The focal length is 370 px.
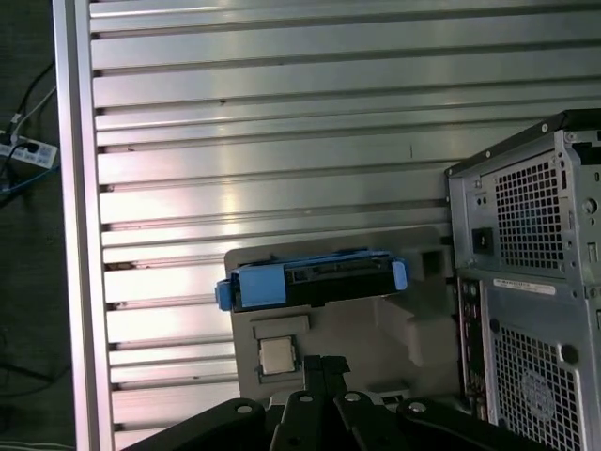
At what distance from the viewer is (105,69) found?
0.385m

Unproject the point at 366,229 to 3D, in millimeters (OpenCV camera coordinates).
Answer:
(70, 0, 382)

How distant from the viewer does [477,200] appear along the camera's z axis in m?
0.350

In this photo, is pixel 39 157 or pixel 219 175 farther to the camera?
pixel 39 157

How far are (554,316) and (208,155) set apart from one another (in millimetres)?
323

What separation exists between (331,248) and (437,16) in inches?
10.72

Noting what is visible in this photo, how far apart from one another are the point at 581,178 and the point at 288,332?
0.855 feet

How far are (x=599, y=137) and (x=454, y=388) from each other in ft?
0.863

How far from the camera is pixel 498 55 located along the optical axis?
393 mm

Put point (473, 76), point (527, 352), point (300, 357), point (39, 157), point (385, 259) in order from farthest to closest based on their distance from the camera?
point (39, 157)
point (473, 76)
point (300, 357)
point (527, 352)
point (385, 259)

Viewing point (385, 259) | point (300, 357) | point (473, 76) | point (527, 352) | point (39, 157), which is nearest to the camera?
point (385, 259)

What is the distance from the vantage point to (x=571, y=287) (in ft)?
0.715

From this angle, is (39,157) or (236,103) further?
(39,157)

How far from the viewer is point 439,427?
9.7 centimetres

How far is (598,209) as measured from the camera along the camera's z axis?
0.694 ft

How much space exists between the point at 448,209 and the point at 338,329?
166 mm

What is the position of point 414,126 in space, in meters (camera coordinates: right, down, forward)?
(0.121, -0.108, 0.388)

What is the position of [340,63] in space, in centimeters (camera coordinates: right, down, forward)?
(4.4, -17.4, 38.9)

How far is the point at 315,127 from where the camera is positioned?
0.385 m

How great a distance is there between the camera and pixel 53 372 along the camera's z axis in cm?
116.5

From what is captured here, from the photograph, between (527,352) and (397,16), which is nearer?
(527,352)

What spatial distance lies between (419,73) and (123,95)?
309 millimetres

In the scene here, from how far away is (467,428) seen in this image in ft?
0.313
